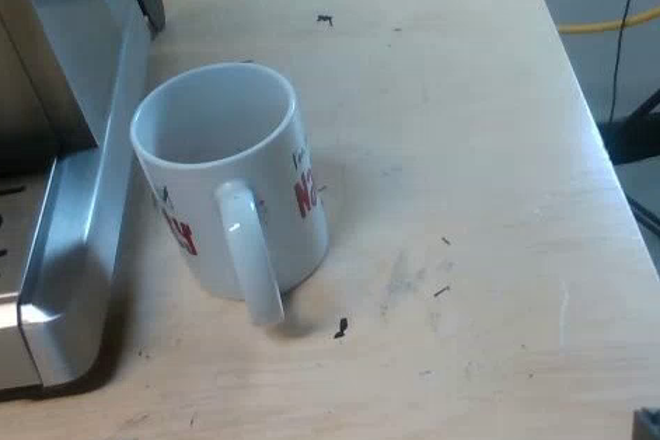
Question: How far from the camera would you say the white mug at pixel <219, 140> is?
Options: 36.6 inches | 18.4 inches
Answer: 18.4 inches

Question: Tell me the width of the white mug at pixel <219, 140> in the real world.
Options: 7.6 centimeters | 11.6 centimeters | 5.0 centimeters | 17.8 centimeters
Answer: 7.6 centimeters

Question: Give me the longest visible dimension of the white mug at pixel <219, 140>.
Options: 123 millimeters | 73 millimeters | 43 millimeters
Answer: 123 millimeters

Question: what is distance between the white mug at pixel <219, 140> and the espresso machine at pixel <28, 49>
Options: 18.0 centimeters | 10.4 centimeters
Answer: 10.4 centimeters

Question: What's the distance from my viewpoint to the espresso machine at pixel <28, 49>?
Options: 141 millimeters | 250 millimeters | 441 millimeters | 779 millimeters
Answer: 441 millimeters

